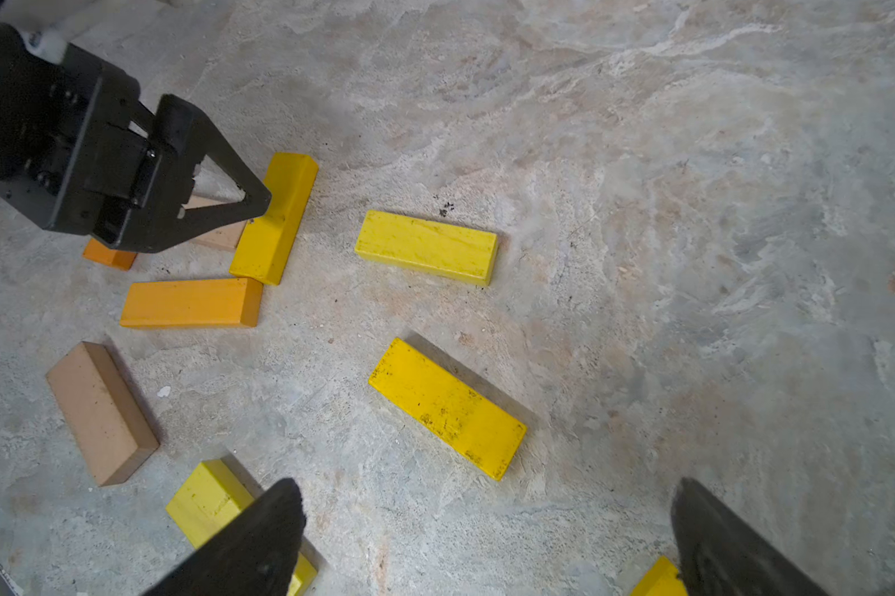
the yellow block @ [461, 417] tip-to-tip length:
0.091 metres
